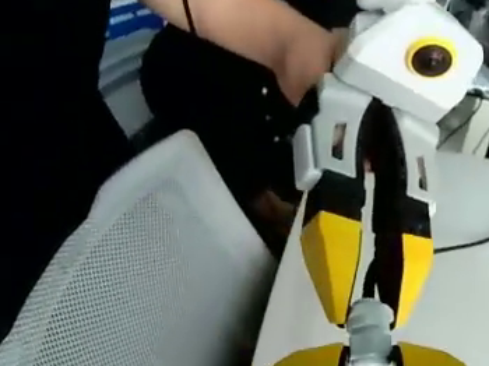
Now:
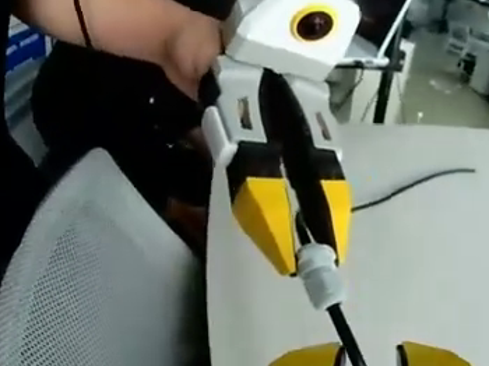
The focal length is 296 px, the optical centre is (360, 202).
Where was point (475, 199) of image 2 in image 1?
out of view
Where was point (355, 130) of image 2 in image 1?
[465, 163]
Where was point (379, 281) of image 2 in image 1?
[448, 329]
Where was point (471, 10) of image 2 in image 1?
out of view
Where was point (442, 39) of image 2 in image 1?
out of view
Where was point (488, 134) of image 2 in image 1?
out of view
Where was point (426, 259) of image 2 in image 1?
out of view
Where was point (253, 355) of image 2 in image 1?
out of view
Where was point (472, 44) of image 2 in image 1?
out of view
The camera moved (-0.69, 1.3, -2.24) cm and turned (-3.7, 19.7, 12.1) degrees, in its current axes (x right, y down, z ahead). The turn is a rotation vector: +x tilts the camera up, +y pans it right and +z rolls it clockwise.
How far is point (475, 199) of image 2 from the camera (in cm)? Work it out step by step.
In image 1: out of view, so can't triangulate
Depth by eye ≈ 49.8 cm
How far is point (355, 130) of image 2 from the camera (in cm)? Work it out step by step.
In image 1: (465, 163)
Lens distortion: too large to triangulate
Depth by eye ≈ 61.1 cm
